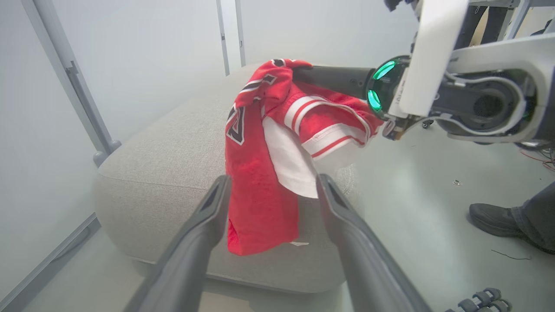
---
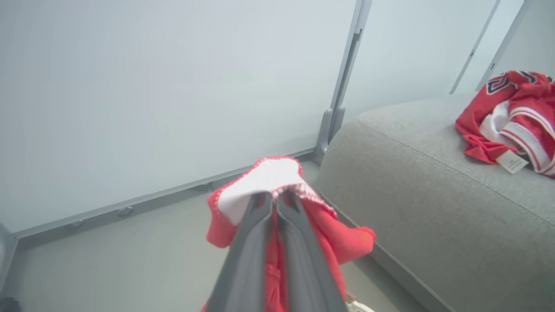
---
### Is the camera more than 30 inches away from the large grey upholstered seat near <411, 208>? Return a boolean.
False

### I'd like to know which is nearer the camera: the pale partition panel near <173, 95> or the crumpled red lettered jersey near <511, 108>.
The crumpled red lettered jersey.

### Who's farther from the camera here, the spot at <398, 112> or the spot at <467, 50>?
The spot at <467, 50>.

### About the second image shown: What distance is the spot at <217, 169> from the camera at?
25.9 inches.

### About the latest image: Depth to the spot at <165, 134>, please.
20.1 inches.

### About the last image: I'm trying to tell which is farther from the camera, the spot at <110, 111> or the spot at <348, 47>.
The spot at <348, 47>.

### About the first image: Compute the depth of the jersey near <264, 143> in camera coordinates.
8.7 inches.

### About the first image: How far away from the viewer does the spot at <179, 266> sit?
2.5 inches.

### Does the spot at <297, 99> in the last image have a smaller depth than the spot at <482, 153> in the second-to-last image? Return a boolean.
True

